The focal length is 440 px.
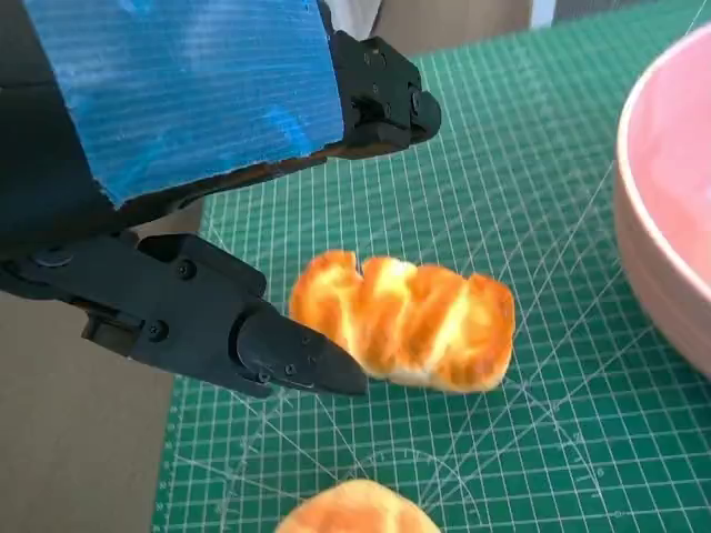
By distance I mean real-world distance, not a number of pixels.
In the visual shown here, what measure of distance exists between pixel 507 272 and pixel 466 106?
0.506 ft

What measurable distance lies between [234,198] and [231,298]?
0.259 meters

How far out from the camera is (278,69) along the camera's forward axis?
68 mm

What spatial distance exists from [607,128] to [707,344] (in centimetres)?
20.6

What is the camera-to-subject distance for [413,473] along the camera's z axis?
0.206m

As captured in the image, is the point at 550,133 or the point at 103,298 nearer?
the point at 103,298

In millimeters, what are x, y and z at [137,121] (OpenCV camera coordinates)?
(-28, -19, 55)

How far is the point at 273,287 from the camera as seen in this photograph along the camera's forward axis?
0.283 m

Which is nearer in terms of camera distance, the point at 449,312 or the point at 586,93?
the point at 449,312

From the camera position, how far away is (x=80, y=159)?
52 millimetres

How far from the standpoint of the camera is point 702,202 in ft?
0.742

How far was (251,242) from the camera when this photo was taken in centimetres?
30.6

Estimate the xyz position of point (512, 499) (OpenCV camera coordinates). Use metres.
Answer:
(0.071, 0.102, 0.192)

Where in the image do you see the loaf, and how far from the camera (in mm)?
(404, 322), 201 mm

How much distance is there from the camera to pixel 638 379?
0.208m

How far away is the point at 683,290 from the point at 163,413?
256mm

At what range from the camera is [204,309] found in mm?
86

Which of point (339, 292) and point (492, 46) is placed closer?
point (339, 292)
